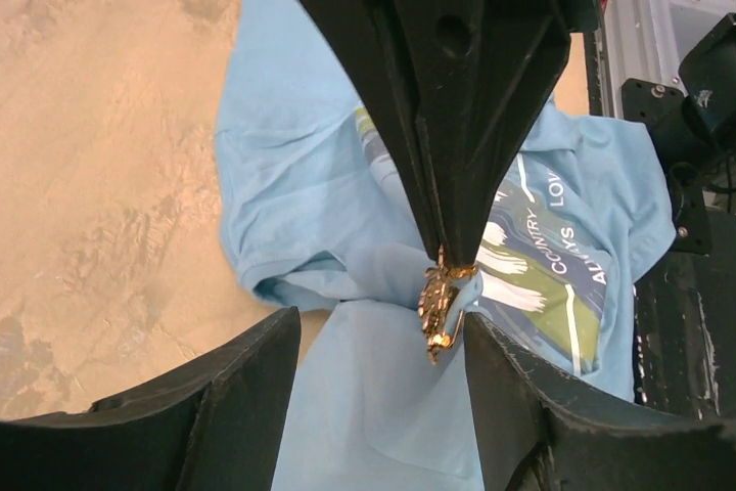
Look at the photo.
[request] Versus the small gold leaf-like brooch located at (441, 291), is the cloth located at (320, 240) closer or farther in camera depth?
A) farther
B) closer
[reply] A
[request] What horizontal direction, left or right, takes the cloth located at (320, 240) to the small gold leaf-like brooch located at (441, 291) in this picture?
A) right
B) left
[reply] A
